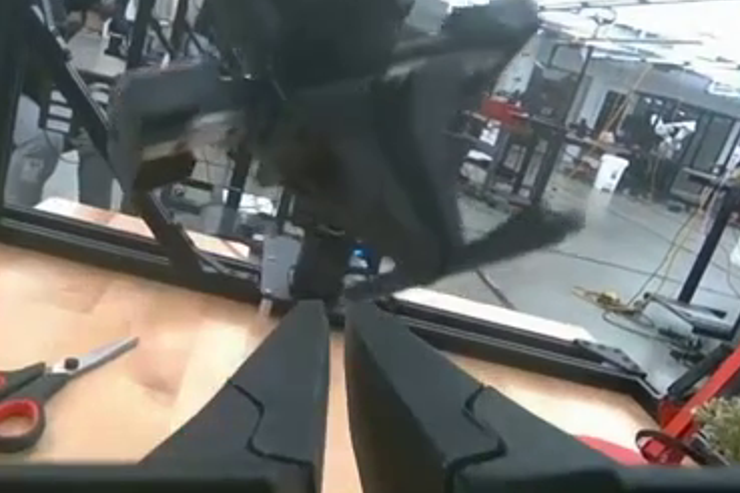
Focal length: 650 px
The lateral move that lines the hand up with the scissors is 18.1 centimetres left.
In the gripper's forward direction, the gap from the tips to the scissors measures 25.3 centimetres.
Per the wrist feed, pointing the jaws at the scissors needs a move down.
